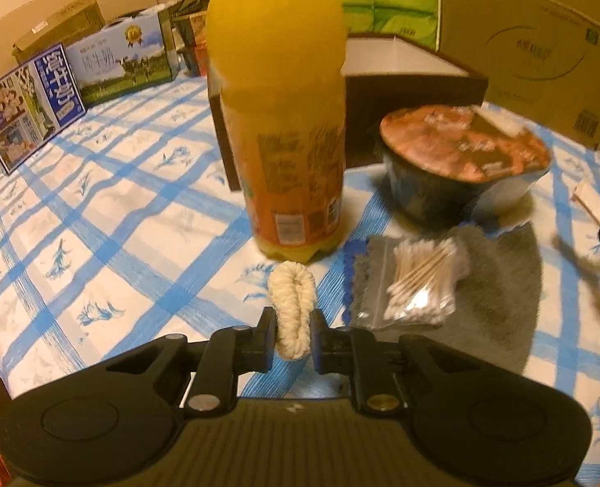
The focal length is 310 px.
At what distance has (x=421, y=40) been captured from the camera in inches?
19.16

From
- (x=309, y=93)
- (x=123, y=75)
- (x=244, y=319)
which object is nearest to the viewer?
(x=309, y=93)

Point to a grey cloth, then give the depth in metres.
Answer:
(503, 293), 0.209 metres

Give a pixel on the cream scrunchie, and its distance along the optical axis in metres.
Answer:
[292, 305], 0.147 metres

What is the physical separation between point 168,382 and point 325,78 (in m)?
0.171

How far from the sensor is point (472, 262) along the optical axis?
224 millimetres

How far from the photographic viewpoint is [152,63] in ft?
1.995

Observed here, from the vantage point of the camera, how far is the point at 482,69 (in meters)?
0.459

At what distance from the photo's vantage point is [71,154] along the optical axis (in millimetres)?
459

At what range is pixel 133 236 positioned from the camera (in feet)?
0.984

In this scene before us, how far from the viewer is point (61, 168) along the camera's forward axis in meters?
0.426

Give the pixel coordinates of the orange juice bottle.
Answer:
[280,117]

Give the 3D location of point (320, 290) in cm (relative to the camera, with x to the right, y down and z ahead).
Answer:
(1.7, 3.9, 25.3)

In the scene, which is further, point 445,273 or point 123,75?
point 123,75

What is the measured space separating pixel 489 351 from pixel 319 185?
7.09 inches

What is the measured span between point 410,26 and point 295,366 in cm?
62.7

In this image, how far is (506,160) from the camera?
8.86 inches

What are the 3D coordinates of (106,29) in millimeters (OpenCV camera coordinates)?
(-487, -541, 511)

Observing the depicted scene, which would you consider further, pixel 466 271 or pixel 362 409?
pixel 466 271

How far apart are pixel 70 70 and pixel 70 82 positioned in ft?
0.105
